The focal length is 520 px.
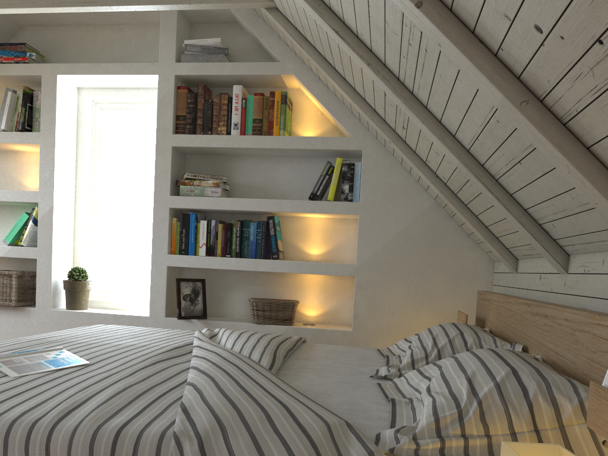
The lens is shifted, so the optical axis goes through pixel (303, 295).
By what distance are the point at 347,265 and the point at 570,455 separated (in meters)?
2.02

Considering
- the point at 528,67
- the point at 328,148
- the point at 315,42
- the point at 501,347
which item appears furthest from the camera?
the point at 328,148

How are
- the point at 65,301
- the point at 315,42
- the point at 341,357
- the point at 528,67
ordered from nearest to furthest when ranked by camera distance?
the point at 528,67, the point at 341,357, the point at 315,42, the point at 65,301

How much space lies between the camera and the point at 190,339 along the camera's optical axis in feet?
6.52

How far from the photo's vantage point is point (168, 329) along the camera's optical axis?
2.39m

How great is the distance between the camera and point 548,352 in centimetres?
136

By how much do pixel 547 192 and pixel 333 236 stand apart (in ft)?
5.56

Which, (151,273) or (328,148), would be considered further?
(151,273)

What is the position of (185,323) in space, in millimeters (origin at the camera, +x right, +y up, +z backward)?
(-654, -151, -2882)

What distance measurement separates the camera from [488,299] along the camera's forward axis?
2.18m

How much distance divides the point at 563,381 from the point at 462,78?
2.31ft

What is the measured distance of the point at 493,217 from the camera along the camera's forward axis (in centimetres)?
193

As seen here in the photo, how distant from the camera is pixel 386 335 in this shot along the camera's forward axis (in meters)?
2.72

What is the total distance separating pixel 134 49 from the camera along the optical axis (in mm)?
3066

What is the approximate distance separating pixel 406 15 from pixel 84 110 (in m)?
2.62

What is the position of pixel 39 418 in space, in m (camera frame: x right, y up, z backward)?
(-0.51, -0.24, -1.02)

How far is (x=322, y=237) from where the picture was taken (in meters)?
2.95

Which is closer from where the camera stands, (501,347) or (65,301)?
(501,347)

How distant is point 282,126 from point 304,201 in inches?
16.6

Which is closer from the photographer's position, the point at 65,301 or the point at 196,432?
the point at 196,432

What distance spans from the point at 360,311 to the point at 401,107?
1.28m

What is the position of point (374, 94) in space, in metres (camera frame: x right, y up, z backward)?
(0.27, 0.77, -2.00)

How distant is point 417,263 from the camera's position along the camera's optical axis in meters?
2.68
